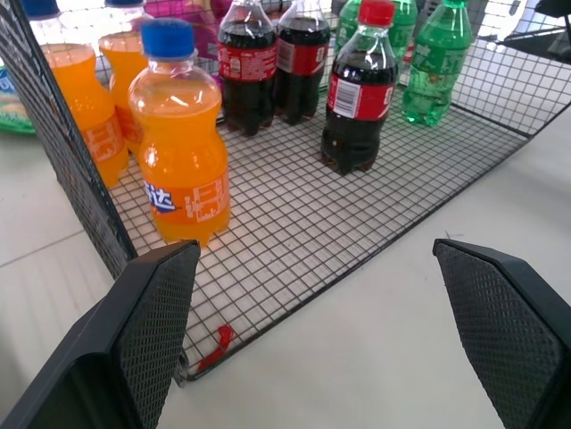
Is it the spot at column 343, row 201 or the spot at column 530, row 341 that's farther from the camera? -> The spot at column 343, row 201
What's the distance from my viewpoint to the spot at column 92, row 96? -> Roughly 10.9 inches
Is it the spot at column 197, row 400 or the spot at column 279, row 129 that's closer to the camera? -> The spot at column 197, row 400
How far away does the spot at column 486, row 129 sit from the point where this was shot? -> Roughly 17.9 inches
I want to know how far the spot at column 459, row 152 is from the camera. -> Roughly 16.1 inches
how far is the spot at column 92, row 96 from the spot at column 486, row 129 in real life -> Roughly 17.9 inches
